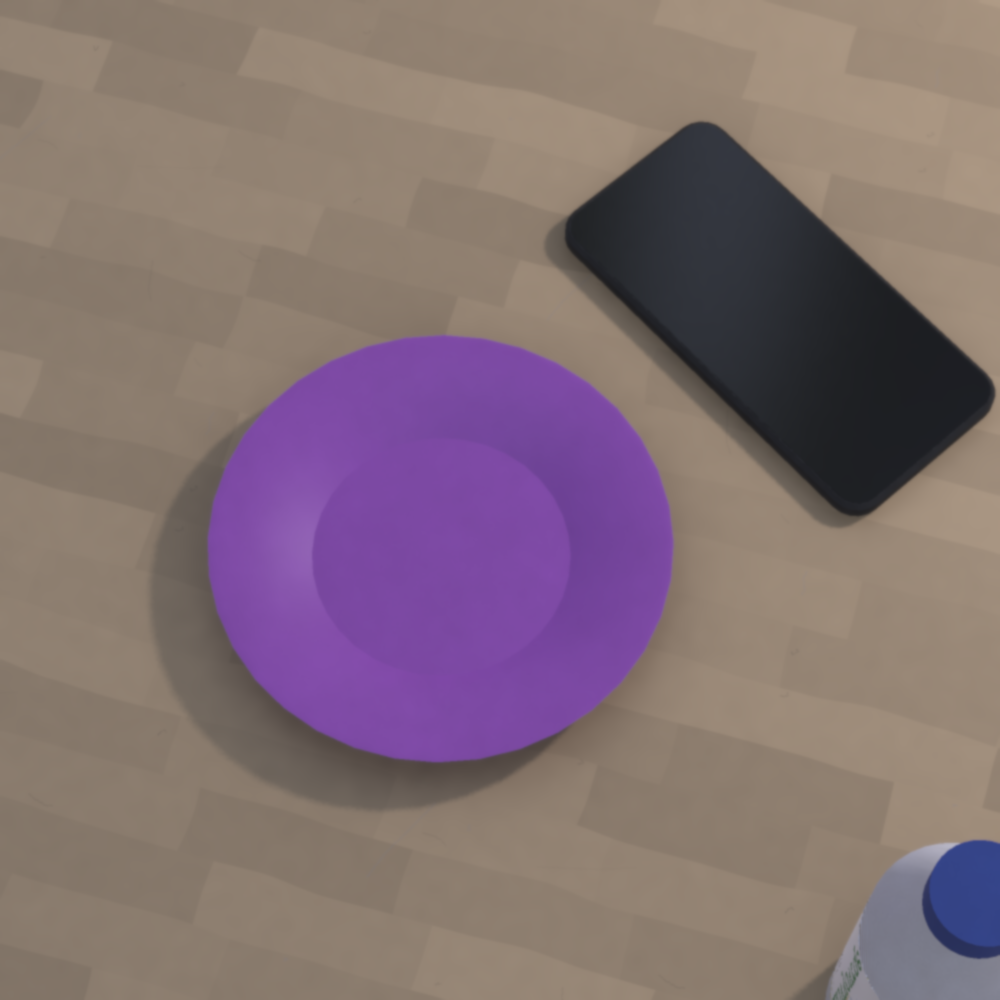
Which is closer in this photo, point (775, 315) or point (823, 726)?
point (823, 726)

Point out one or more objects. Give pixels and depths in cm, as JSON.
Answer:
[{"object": "phone", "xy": [780, 317], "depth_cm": 92.2}]

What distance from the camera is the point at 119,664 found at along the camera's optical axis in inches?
34.40

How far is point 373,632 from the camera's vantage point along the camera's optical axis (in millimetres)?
875

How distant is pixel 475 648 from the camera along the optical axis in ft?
2.863

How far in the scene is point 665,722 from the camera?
0.866 meters

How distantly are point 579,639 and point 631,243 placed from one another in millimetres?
157

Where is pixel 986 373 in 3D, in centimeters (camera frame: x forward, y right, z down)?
(91.5, 17.3, -4.5)

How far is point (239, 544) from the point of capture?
2.879 ft

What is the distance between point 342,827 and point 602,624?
0.363ft

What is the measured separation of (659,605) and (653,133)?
0.198 m

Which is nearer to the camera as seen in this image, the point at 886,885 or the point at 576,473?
the point at 886,885

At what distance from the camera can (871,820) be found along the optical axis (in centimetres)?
85.2

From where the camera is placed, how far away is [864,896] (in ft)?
2.761

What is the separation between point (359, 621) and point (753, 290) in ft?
0.618

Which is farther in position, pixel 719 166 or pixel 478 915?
pixel 719 166

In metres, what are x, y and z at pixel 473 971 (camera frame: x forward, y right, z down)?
(0.830, -0.009, 0.152)

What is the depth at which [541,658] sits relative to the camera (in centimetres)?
86.7
